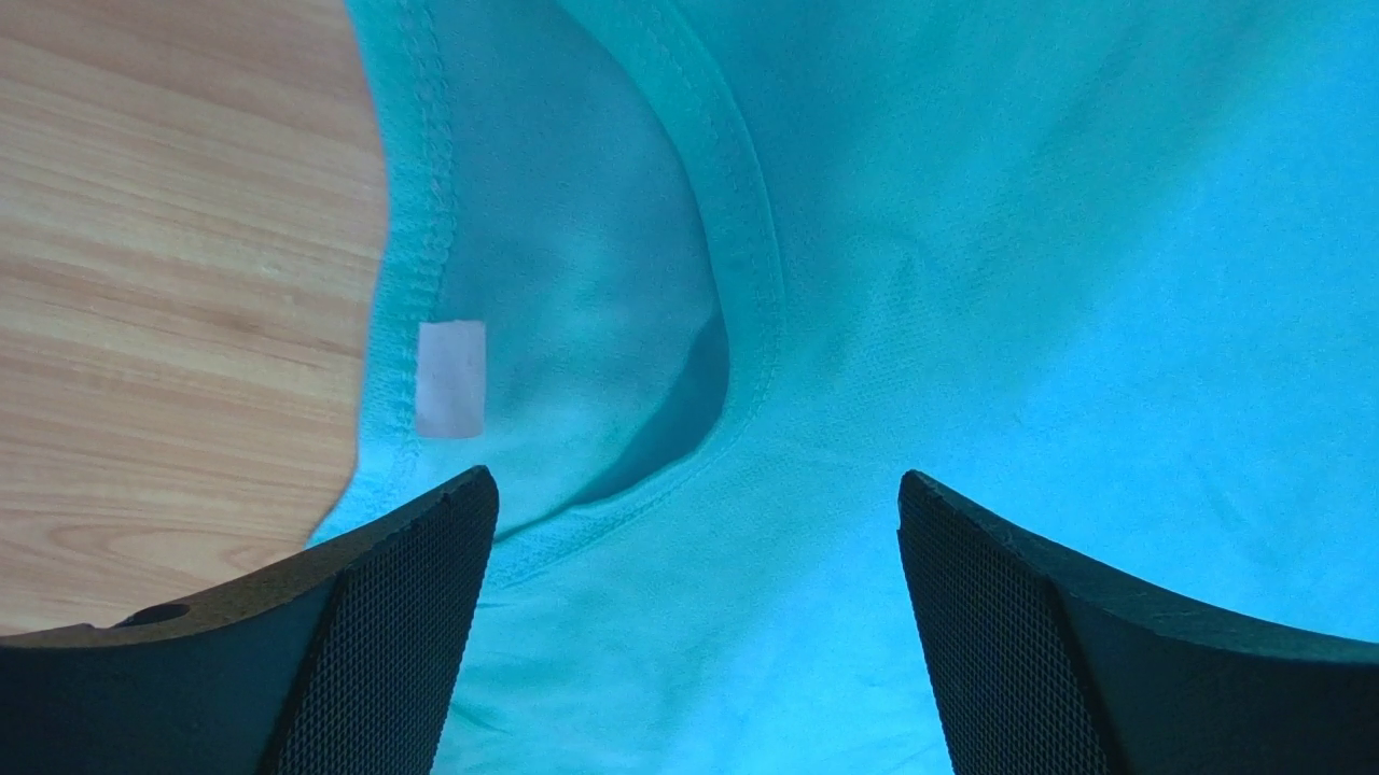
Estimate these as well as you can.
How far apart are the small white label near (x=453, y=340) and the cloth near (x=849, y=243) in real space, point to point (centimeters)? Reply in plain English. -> It comes to 9.2cm.
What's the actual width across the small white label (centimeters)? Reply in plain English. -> Somewhere near 1.6cm.
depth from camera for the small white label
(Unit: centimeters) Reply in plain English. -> The depth is 15.9cm.
